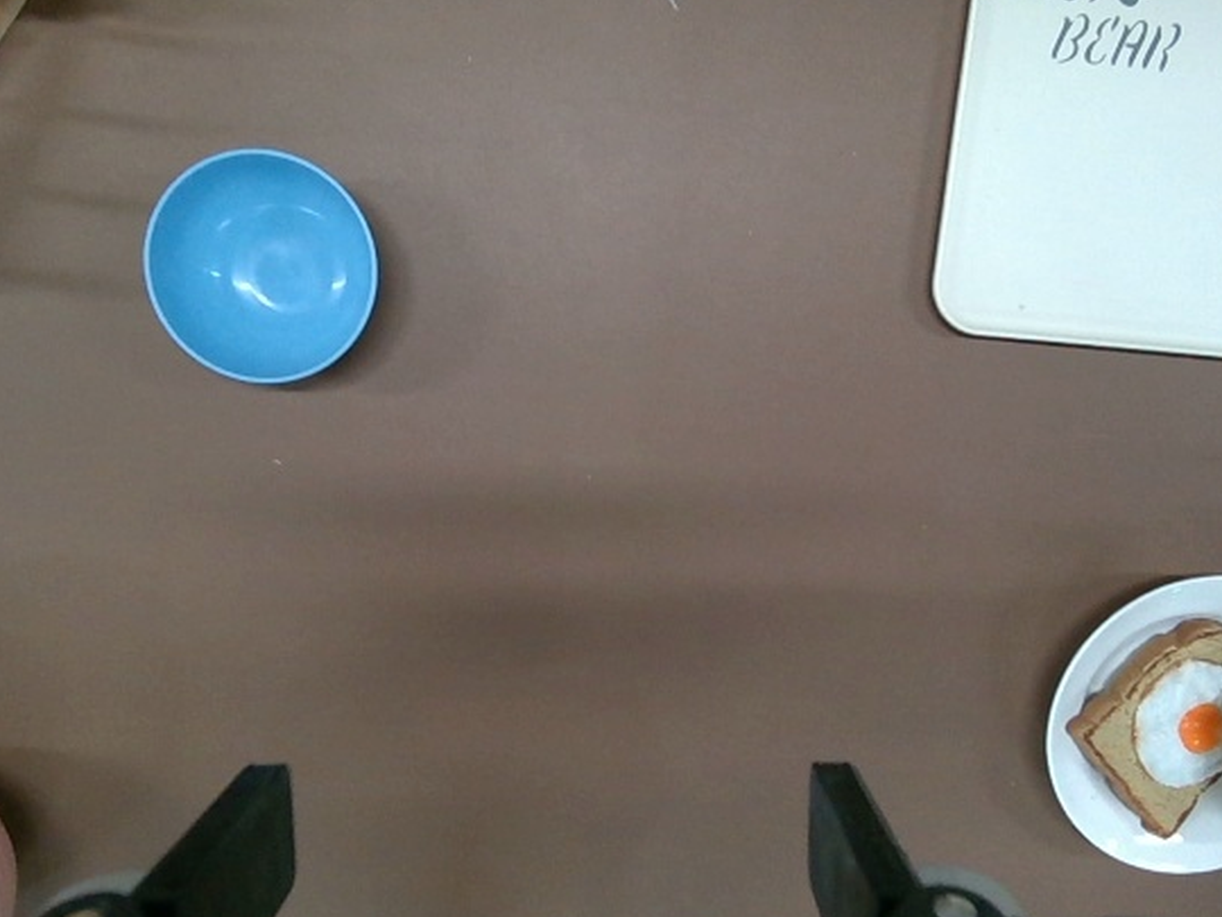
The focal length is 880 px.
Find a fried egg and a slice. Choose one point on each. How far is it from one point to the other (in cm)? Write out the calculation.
Fried egg: pixel (1198, 698), depth ≈ 60.5 cm
Slice: pixel (1103, 727), depth ≈ 60.3 cm
Gap across the image ≈ 7.0 cm
Depth gap = 60.5 − 60.3 = 0.2 cm
Distance = √(gap across the image² + depth gap²) = √(7.0² + 0.2²) = 7.0 cm
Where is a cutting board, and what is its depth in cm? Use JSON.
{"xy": [1137, 180], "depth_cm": 57.5}
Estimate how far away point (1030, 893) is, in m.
0.659
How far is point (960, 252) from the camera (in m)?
0.577
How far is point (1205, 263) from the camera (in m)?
0.585
